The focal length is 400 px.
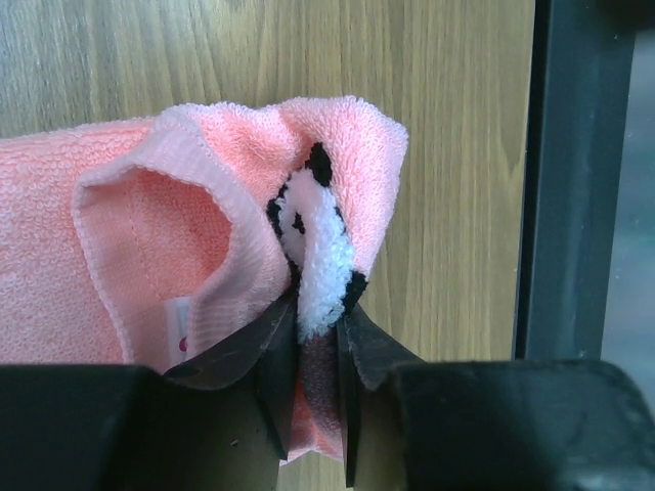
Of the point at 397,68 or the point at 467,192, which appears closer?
the point at 397,68

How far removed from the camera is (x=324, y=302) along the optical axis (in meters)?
0.109

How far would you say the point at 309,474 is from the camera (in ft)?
0.566

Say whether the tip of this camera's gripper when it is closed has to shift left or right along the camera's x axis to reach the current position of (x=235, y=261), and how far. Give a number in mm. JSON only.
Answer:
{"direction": "left", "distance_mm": 19}

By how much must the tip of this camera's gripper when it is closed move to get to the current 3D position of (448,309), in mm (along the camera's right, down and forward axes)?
(70, 15, 67)

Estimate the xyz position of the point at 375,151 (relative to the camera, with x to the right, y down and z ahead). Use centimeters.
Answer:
(1.2, -2.6, 10.4)

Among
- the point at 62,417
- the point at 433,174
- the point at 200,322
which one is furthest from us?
the point at 433,174

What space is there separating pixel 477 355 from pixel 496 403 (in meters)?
0.226

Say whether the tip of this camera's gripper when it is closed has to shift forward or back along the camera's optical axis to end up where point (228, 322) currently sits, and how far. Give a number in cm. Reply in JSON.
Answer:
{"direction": "back", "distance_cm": 3.1}

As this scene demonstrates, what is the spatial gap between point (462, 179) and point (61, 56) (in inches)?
6.86

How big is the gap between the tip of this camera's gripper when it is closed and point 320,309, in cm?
4.0

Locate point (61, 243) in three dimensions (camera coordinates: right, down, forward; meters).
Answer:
(-0.066, -0.002, 0.098)

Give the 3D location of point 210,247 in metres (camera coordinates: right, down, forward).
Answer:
(-0.035, -0.001, 0.117)

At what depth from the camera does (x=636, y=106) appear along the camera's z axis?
1.073ft

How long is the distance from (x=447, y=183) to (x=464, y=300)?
0.067m

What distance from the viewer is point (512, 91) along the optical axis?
0.224 metres

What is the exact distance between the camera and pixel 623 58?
0.981 feet

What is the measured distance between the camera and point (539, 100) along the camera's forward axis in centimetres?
24.7

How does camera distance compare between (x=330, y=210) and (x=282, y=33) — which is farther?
(x=282, y=33)

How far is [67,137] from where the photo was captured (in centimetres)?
9.6

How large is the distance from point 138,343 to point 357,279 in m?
0.063

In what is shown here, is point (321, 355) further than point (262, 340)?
Yes

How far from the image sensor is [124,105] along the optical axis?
0.112 m

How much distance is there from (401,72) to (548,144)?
138mm

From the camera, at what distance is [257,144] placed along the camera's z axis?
11.2cm

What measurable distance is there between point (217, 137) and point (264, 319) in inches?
2.00

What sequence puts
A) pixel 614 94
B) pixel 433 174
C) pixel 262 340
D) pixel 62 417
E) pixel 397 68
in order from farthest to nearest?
pixel 614 94 > pixel 433 174 > pixel 397 68 > pixel 262 340 > pixel 62 417
